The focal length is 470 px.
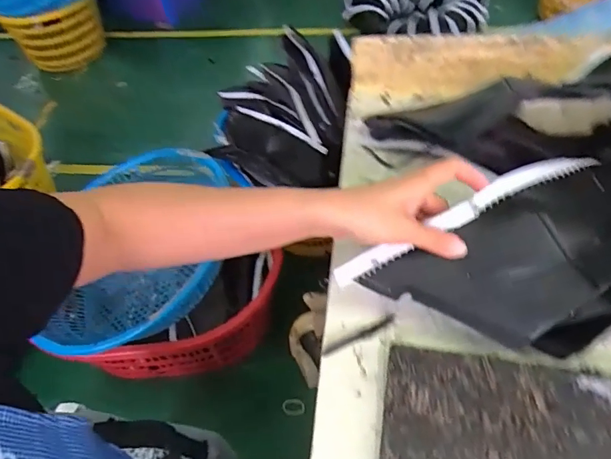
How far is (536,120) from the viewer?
591 millimetres

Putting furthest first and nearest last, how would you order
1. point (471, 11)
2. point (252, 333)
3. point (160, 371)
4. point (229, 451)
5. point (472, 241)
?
point (471, 11), point (252, 333), point (160, 371), point (229, 451), point (472, 241)

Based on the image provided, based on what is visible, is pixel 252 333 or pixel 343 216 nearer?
pixel 343 216

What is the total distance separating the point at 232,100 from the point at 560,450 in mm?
1142

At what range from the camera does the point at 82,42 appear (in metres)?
2.114

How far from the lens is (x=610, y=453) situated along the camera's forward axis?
34.4cm

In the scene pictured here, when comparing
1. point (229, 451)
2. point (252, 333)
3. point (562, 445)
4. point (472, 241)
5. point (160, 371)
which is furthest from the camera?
point (252, 333)

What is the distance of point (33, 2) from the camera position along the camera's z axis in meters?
1.921

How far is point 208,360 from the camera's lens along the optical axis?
3.657ft

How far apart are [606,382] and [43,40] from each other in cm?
234.6

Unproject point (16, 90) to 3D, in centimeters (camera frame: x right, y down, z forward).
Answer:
(-143.9, -69.1, 232.7)

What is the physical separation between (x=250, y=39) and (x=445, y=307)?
7.108 feet

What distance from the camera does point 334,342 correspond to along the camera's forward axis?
1.437 feet

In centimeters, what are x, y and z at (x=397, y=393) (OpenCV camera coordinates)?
(7.6, 13.5, 38.4)

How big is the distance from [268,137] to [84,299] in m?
0.604

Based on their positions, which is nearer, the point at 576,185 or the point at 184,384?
the point at 576,185

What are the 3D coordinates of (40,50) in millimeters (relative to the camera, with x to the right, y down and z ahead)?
(-1194, -805, 2105)

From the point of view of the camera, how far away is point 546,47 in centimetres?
59.6

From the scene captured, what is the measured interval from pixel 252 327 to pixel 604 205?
3.141 feet

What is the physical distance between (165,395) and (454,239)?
1103 mm

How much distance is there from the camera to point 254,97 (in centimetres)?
126.2

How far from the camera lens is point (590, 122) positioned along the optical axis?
22.34 inches

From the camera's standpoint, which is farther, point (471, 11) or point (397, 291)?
point (471, 11)
